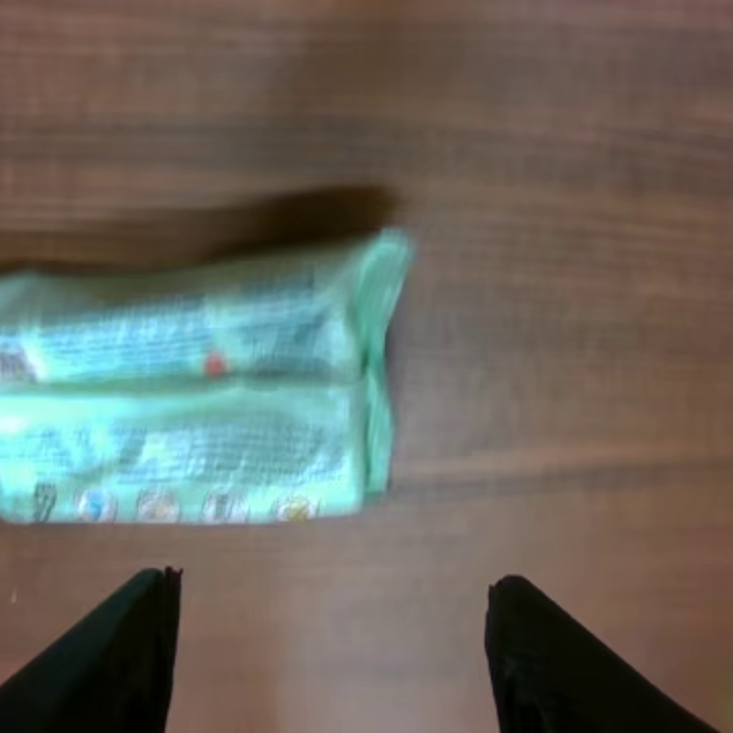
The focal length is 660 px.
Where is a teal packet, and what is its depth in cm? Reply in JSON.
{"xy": [172, 393], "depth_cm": 16.3}
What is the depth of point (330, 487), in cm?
16.8
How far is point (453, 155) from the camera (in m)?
0.151
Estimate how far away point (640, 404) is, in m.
0.184
